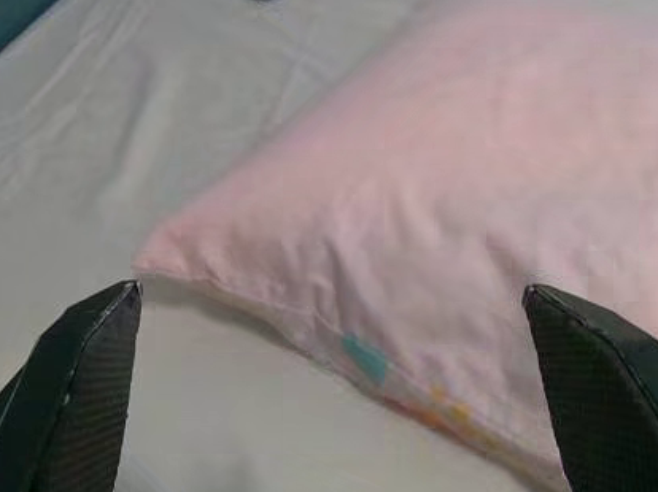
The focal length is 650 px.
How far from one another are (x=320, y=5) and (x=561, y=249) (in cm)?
58.8

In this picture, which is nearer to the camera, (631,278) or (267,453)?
(631,278)

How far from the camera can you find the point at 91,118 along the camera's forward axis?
70.4 cm

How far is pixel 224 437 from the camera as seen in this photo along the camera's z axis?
1.420 ft

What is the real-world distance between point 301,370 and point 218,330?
72 millimetres

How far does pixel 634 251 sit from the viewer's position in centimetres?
35.1

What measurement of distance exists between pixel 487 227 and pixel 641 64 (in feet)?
0.575

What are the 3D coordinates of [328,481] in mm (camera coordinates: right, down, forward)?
(-1, 146, 410)

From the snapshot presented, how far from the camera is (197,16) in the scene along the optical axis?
0.830m

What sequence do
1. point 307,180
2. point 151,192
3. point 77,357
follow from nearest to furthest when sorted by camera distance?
point 77,357
point 307,180
point 151,192

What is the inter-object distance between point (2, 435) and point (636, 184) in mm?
372

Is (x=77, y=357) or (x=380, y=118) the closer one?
(x=77, y=357)

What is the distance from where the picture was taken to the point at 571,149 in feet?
1.292

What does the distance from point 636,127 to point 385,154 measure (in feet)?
0.492

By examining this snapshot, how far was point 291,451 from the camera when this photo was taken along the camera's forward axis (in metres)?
0.422

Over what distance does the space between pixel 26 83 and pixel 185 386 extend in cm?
48.7

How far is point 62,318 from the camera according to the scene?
93 mm

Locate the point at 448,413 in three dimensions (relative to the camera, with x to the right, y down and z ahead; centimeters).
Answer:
(6.8, 9.6, 38.5)

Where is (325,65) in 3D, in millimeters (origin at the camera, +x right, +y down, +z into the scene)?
(-5, -211, 755)

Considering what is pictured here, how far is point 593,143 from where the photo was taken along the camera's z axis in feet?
1.299

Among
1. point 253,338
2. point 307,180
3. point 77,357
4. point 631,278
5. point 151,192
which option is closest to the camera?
point 77,357

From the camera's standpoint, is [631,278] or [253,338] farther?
[253,338]

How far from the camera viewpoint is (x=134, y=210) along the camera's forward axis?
600mm
